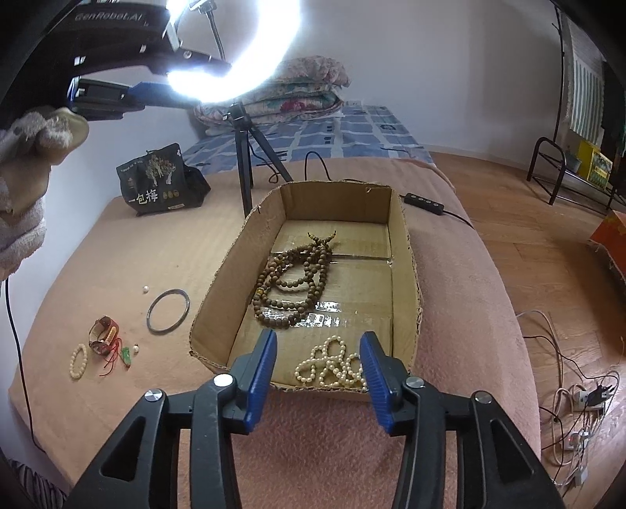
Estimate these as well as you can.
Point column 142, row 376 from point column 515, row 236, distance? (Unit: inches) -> 48.3
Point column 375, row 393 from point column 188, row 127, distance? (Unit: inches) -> 52.5
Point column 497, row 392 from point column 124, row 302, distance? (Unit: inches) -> 19.7
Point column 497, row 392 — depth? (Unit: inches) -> 6.3
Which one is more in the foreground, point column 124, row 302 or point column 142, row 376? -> point column 142, row 376
